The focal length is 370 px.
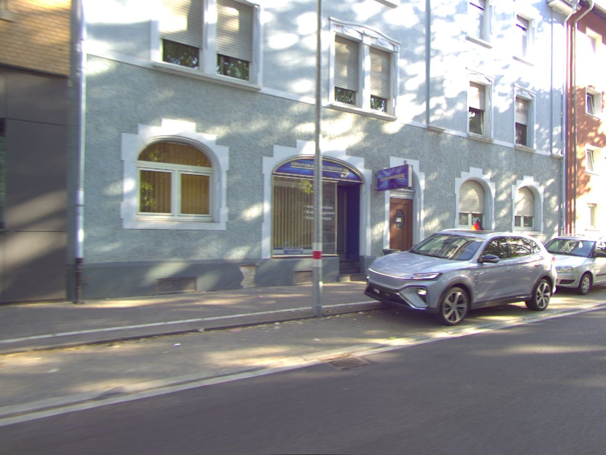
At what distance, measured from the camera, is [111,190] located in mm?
7954

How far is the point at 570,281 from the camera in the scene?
9830 mm

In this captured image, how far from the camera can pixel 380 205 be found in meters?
11.6

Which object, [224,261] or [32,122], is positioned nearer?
[32,122]

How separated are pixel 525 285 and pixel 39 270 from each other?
9634mm

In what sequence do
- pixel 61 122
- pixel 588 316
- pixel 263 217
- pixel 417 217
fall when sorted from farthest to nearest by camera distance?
pixel 417 217, pixel 263 217, pixel 61 122, pixel 588 316

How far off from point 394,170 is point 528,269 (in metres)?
4.36

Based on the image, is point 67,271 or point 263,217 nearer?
point 67,271

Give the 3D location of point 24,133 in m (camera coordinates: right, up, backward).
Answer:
(-5.21, 1.69, -7.12)

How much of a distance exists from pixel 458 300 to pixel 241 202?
215 inches

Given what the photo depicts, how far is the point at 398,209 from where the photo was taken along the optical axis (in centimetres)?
1241

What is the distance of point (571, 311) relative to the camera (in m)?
7.39

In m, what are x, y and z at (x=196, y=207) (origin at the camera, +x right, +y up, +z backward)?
(-2.73, 0.50, -9.62)

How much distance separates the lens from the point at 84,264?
25.2ft

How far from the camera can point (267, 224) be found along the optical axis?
9.74 m

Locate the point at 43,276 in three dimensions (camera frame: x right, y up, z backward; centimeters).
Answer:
(-496, -91, -724)

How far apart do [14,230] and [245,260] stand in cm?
459

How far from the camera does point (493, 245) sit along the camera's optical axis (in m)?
7.58

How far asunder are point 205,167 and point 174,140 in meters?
0.91

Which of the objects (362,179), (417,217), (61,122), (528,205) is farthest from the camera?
(528,205)

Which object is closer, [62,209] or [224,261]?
[62,209]

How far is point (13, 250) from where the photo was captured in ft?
23.1

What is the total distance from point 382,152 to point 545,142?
983 cm
